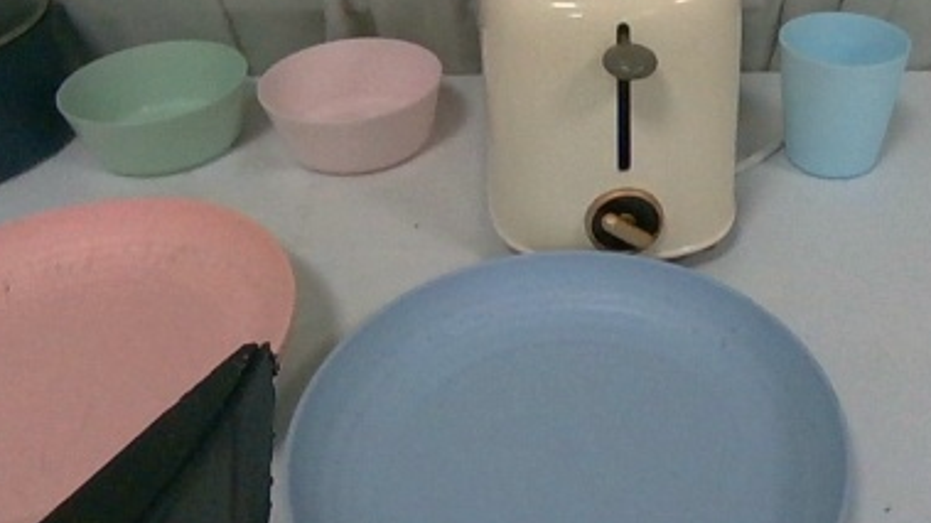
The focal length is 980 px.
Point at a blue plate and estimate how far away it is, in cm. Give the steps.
Position in the image: (568, 467)
Edges: (291, 475), (846, 475)
Span in the image = 846 - 291 = 555 px
Real span ≈ 21.7 cm
Distance = focal length * real span / span in the image = 980 * 21.7 / 555 = 38.3 cm
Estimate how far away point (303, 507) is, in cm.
37.5
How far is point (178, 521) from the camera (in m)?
0.078
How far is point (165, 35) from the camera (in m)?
0.706
